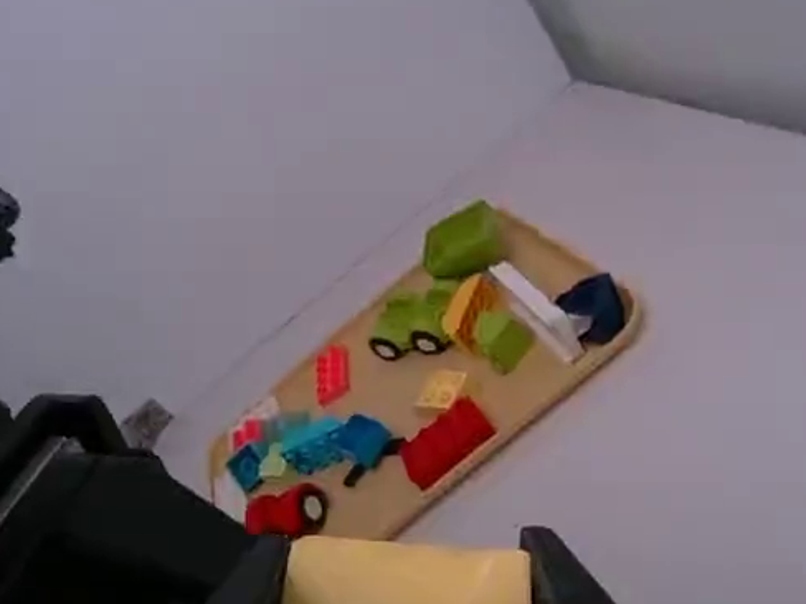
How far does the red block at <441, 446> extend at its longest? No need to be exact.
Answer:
6 centimetres
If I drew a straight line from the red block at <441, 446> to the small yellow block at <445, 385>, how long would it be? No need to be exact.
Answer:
6 centimetres
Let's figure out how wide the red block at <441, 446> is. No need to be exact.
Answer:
3 centimetres
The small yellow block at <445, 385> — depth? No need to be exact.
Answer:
48 centimetres
